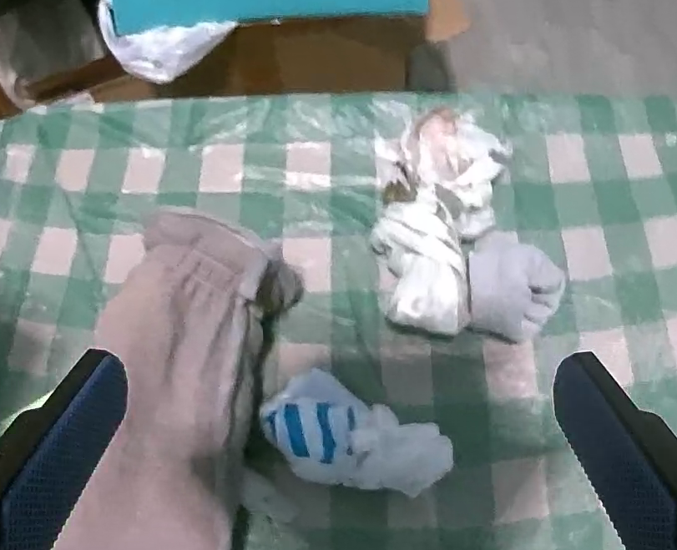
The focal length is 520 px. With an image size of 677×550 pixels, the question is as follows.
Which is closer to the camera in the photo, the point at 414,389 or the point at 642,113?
the point at 414,389

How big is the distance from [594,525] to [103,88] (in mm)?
786

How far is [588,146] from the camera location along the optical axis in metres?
0.32

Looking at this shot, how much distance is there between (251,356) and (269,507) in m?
0.08

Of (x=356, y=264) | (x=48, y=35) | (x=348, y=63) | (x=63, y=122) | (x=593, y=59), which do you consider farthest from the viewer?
(x=593, y=59)

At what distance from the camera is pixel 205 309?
0.24m

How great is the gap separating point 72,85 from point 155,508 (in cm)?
80.0

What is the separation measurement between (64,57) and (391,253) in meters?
0.78

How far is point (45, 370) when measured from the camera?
28.1 centimetres

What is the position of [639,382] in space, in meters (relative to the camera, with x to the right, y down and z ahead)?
(0.175, 0.068, 0.262)

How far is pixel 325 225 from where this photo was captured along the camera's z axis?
32.3cm

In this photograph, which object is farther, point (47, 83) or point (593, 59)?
point (593, 59)

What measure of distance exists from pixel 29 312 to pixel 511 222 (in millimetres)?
318

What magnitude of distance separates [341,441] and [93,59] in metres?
0.86

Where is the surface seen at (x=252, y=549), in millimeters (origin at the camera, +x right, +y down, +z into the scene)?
(-44, 143, 238)

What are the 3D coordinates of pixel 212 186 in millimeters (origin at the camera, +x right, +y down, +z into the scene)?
(-85, -58, 336)

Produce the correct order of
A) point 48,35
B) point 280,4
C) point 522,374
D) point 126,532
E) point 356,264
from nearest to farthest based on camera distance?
point 126,532
point 522,374
point 356,264
point 280,4
point 48,35

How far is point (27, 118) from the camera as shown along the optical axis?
0.35 meters

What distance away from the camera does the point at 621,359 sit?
0.27 m

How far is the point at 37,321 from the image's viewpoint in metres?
0.29

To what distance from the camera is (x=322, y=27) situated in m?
0.52

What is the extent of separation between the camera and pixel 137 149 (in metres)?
0.34

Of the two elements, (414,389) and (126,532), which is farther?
(414,389)
